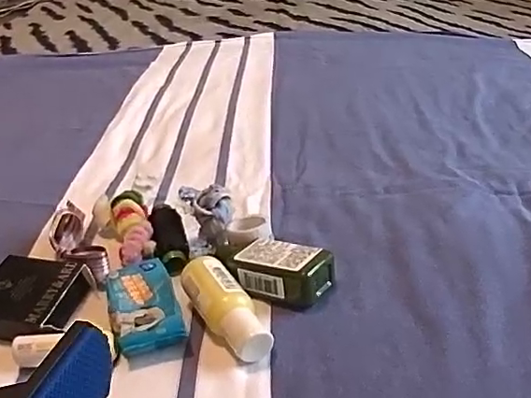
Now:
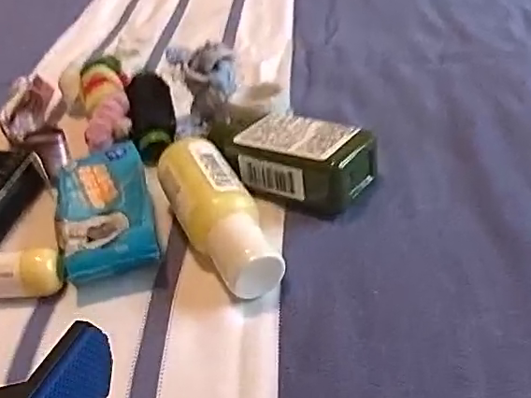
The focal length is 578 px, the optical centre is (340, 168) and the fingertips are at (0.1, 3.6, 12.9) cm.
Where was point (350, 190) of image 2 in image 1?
[316, 291]
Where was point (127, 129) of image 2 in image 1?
[153, 248]
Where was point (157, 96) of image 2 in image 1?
[172, 224]
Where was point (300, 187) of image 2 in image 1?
[281, 289]
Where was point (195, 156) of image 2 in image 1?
[209, 269]
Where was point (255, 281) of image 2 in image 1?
[254, 350]
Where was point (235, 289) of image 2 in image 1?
[240, 355]
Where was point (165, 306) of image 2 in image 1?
[193, 367]
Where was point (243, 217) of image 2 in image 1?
[244, 309]
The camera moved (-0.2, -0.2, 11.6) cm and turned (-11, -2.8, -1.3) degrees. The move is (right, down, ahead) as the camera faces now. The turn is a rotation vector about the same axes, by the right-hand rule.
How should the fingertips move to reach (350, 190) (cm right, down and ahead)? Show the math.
In image 1: (316, 291)
Lens distortion: too large to triangulate
Depth ≈ 25.0 cm
Right of the camera = (x - centre x) × depth / focal length = (350 - 340) × 25.0 / 578 = 0.4 cm
Down from the camera = (y - centre y) × depth / focal length = (190 - 168) × 25.0 / 578 = 1.0 cm
From the fingertips = (right, down, depth) - fingertips = (0.4, 1.0, 25.0) - (0.1, 3.6, 12.9) = (0.3, -2.6, 12.1) cm
Between the fingers? no
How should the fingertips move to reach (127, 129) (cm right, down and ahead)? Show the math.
In image 1: (153, 248)
Lens distortion: significant, but it mostly cancels in the depth
Corrected for the turn = (153, 248) rotated by (11, 2.8, 1.3) degrees = (185, 132)
Shift in x = 185 - 127 = 58 px
Pixels from centre = 185 - 340 = -155 px
Depth = (focal length × move right - pixels from centre × move ahead) / shift = (578 × (-0.2) - (-155) × 11.6) / 58 = (-115.6 - (-1798)) / 58 = 1682.4 / 58 = 29.0 cm
Right of the camera ≈ -11.2 cm
Down from the camera ≈ -2.1 cm
From the fingertips = (right, down, depth) - fingertips = (-11.2, -2.1, 29.0) - (0.1, 3.6, 12.9) = (-11.3, -5.7, 16.1) cm
Between the fingers? no
